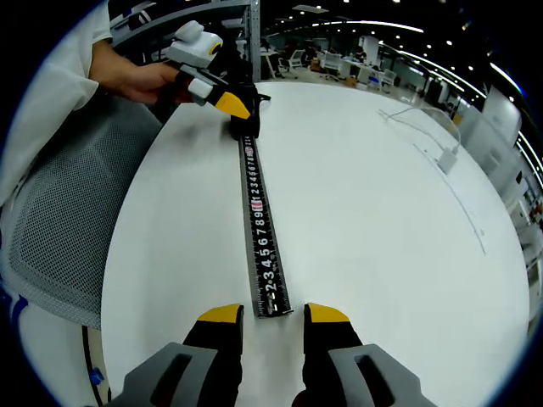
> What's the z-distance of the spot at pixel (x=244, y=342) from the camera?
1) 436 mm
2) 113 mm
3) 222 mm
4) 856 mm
2)
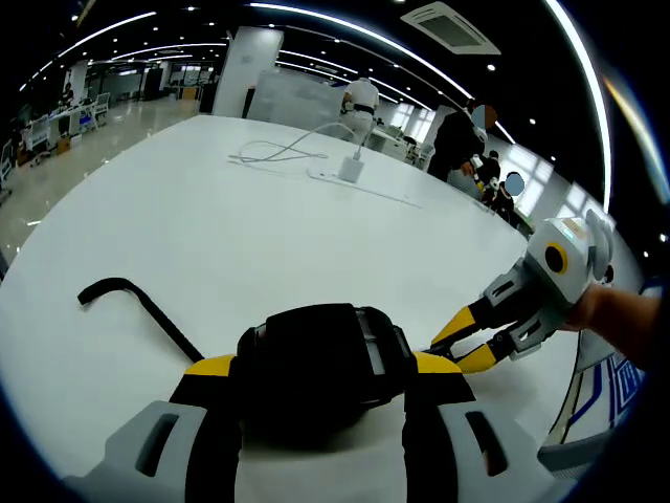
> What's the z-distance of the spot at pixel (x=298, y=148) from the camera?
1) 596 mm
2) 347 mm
1)
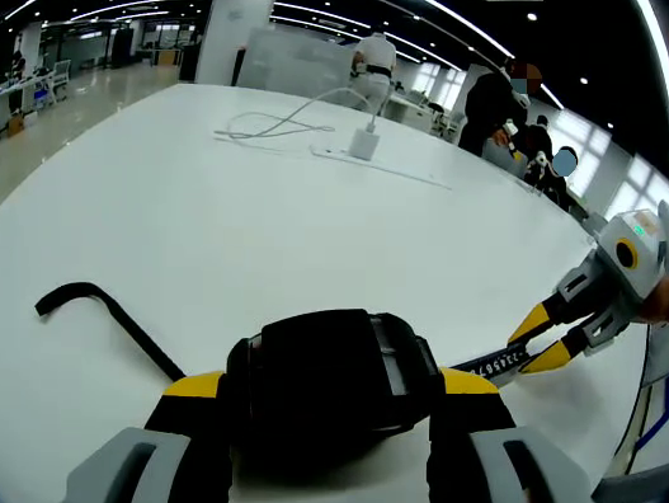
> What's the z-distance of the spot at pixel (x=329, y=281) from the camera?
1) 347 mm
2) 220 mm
2)
